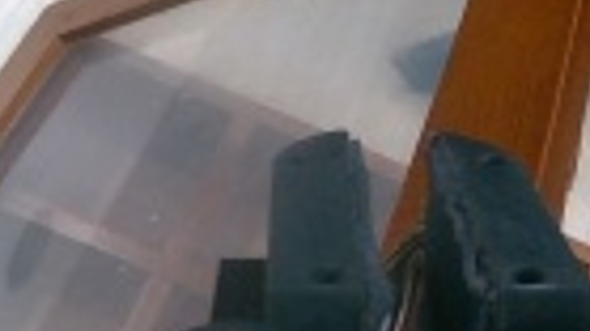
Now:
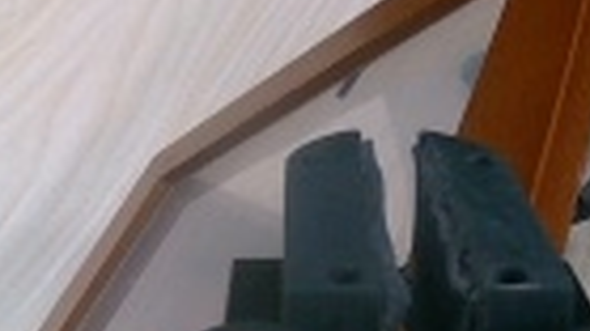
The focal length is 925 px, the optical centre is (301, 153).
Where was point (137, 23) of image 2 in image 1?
out of view
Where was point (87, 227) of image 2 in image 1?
out of view
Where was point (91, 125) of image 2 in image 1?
out of view
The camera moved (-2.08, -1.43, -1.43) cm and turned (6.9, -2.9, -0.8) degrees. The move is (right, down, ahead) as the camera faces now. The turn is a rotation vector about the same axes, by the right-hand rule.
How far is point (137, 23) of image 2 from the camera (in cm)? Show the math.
Same point in image 1: out of view, so can't triangulate
Estimated depth ~ 44.8 cm
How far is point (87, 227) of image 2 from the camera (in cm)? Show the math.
Same point in image 1: out of view, so can't triangulate
Estimated depth ~ 36.9 cm
